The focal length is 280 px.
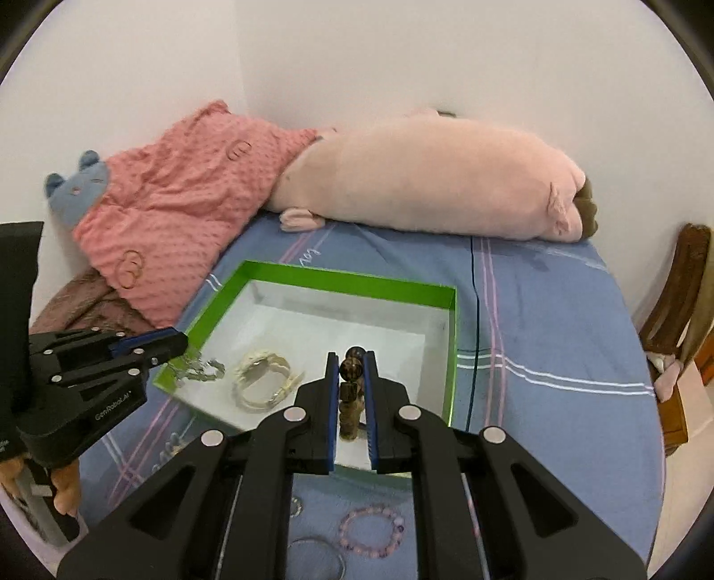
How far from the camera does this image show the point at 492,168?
15.29 inches

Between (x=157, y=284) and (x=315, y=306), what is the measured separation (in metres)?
0.244

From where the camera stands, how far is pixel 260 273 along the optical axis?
14.15 inches

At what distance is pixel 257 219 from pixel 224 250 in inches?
5.16

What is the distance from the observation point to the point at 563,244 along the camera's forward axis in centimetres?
47.3

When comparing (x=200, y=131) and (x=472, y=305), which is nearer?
(x=472, y=305)

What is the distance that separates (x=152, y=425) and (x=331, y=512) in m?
0.240

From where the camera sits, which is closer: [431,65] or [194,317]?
[194,317]

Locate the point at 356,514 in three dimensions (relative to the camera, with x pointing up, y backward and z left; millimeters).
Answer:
(-202, -188, -4)

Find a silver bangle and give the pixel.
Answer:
(317,560)

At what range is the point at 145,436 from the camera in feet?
0.761

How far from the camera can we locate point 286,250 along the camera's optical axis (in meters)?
0.496

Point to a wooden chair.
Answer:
[678, 321]

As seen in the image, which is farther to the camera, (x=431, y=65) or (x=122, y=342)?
(x=431, y=65)

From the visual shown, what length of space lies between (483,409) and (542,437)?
0.271 feet

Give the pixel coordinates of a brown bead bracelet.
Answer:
(350, 393)

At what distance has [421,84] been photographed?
494 millimetres

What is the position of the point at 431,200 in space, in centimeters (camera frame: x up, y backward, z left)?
(15.3, -43.3, -13.3)

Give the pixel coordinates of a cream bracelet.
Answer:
(263, 384)

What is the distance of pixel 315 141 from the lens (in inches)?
22.33

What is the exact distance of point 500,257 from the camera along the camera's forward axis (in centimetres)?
44.9

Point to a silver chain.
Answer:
[199,368]

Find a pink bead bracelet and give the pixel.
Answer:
(371, 531)
